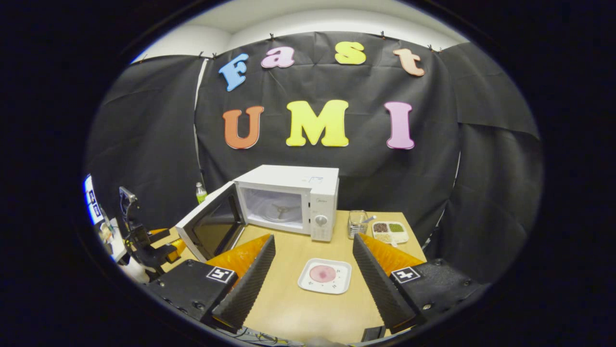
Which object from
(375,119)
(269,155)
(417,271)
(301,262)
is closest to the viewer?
(417,271)

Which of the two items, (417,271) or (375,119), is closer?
(417,271)

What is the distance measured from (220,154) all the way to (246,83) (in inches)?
22.83

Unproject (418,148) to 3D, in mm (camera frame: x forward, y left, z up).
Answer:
(708, -627, 189)

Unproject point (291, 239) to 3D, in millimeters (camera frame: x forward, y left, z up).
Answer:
(586, 70, -286)

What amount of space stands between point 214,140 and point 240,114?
0.257 metres

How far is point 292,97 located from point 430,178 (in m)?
1.011

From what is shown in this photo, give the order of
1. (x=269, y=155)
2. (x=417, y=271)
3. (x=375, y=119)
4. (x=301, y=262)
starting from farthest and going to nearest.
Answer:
(x=269, y=155), (x=375, y=119), (x=301, y=262), (x=417, y=271)

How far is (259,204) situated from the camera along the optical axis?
0.698 metres

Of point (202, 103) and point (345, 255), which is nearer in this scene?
point (345, 255)

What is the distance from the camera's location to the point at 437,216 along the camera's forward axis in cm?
77.7

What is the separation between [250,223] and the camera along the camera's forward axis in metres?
0.681

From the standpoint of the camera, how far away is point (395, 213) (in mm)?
744

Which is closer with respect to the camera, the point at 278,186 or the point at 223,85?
the point at 278,186

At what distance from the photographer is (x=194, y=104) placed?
755 millimetres

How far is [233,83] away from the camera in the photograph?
30.33 inches

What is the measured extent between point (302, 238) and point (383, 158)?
24.83 inches

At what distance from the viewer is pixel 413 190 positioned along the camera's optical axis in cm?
78.3

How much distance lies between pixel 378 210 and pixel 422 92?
2.907 ft

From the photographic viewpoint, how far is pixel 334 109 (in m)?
0.790

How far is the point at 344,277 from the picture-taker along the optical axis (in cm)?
38.0

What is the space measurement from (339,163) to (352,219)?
376 millimetres

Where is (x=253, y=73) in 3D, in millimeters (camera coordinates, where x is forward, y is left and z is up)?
(759, 369, 791)
